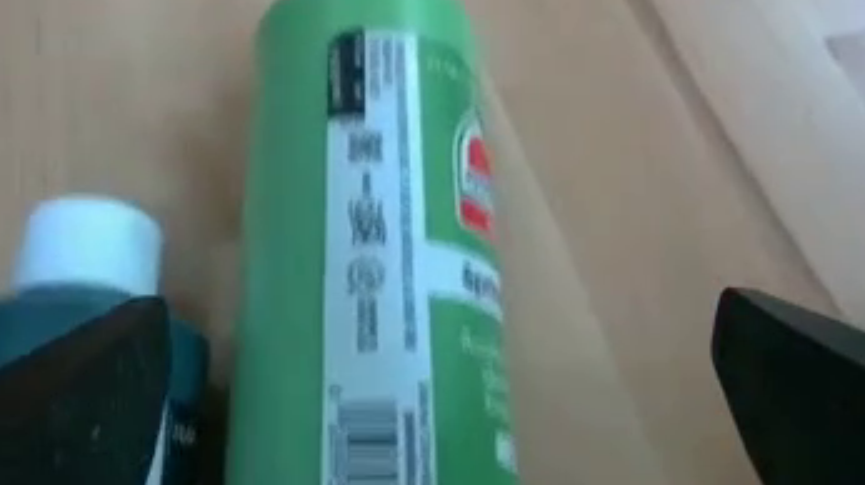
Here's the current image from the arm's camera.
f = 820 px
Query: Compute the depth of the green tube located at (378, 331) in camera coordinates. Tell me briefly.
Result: Approximately 133 mm.
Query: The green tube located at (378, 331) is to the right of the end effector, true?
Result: no
